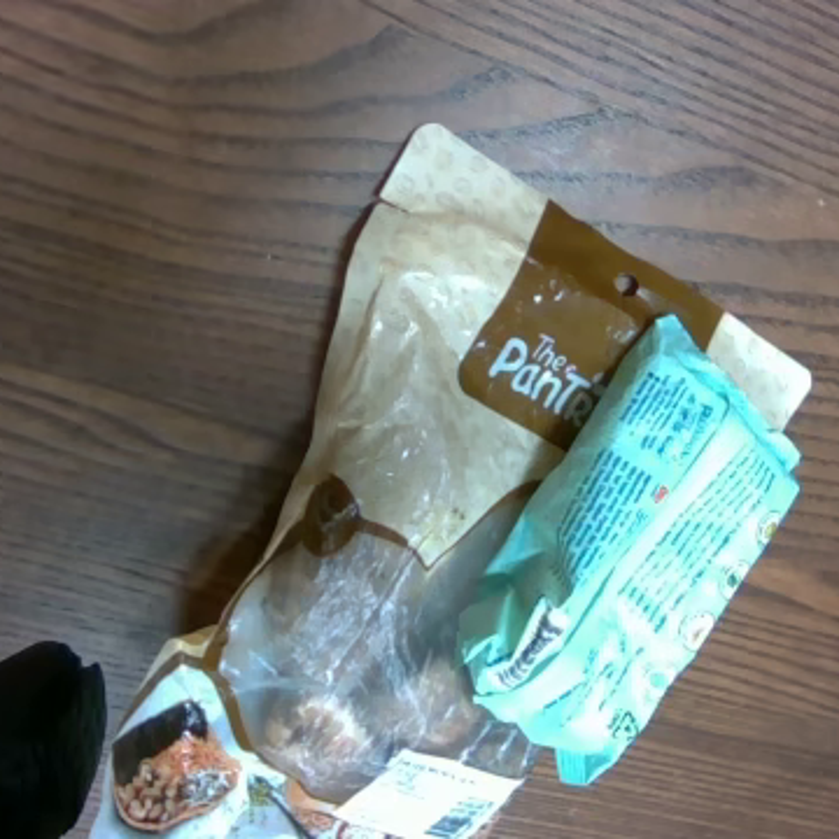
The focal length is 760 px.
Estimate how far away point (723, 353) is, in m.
0.244
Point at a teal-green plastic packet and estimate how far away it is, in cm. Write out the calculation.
Location: (628, 555)
Endpoints: (515, 723), (737, 390)
Apparent size = √((737 − 515)² + (723 − 390)²) = 400 px
Physical size ≈ 11.7 cm
Distance = focal length × physical size ÷ apparent size = 760 × 11.7 ÷ 400 = 22.2 cm
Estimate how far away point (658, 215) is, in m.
0.231
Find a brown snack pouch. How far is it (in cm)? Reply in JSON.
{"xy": [499, 304], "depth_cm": 21.4}
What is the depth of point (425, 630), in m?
0.220
